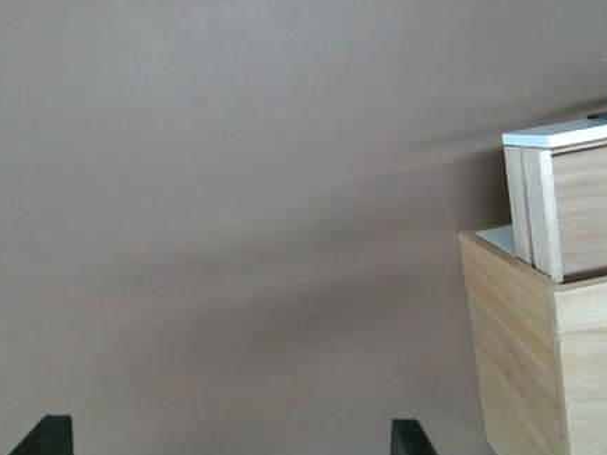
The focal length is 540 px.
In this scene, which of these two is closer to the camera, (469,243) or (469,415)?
(469,243)

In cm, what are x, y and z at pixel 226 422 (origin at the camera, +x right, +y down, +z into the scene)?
(-9.0, 22.7, 62.7)

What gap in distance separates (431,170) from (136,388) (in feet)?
1.347

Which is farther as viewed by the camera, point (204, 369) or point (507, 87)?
point (204, 369)

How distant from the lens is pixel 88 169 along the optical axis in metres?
0.555

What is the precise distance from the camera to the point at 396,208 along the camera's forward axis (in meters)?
0.586

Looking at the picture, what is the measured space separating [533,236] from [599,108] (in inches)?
8.87

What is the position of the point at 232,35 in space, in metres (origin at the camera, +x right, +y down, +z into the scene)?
(-0.072, -0.192, 0.536)

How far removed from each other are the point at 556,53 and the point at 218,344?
1.541 feet

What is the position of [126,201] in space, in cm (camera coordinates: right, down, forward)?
(-18.9, -2.8, 56.5)

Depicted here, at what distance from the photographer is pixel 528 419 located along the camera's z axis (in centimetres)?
49.6

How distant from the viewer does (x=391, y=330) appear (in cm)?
61.5

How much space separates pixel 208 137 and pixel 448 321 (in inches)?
13.13

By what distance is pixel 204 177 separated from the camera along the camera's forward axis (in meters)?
0.565

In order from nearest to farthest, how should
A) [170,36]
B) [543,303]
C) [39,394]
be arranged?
[543,303]
[170,36]
[39,394]

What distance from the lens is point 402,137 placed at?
0.570 metres

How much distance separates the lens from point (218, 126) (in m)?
0.554

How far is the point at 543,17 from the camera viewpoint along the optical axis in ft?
1.818

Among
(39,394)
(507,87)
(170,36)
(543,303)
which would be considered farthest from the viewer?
(39,394)

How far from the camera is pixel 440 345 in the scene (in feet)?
2.045

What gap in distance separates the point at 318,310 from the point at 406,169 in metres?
0.180

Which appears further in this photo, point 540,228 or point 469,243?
point 469,243

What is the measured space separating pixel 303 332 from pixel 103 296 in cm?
22.6
